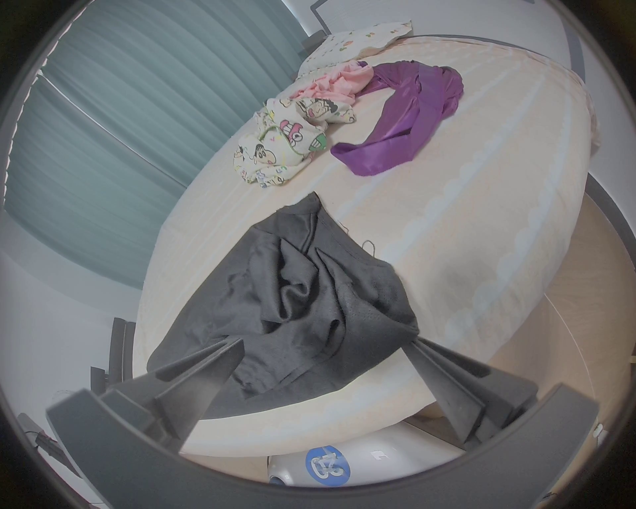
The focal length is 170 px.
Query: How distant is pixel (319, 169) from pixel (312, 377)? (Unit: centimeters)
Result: approx 25cm
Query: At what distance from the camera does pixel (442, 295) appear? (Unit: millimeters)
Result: I'd estimate 105mm.
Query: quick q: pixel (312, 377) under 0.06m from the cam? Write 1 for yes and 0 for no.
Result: 0
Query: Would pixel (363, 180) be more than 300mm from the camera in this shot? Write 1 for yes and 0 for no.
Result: 0
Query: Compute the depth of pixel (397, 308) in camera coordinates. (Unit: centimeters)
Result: Somewhere near 11cm.
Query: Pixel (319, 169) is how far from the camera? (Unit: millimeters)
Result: Approximately 238mm.
